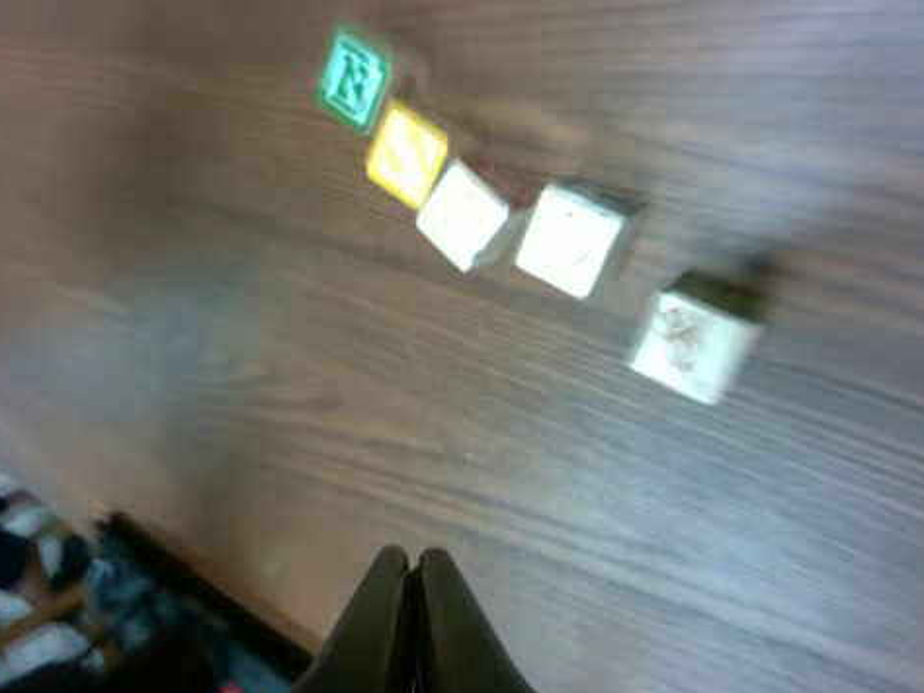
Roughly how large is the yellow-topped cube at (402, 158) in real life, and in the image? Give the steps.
True size ≈ 3.2 cm
Opposite edges: (387, 190), (423, 117)
Size in pixels = √((423 − 387)² + (190 − 117)²) = 81 px
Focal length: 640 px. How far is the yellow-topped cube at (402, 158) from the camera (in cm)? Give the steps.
Distance = focal length × true size ÷ size in pixels = 640 × 3.2 ÷ 81 = 25.3 cm
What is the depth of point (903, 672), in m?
0.227
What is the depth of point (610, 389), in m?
0.262
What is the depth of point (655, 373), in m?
0.217
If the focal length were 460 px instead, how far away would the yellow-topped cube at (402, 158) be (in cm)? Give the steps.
Distance = focal length × true size ÷ size in pixels = 460 × 3.2 ÷ 81 = 18.2 cm
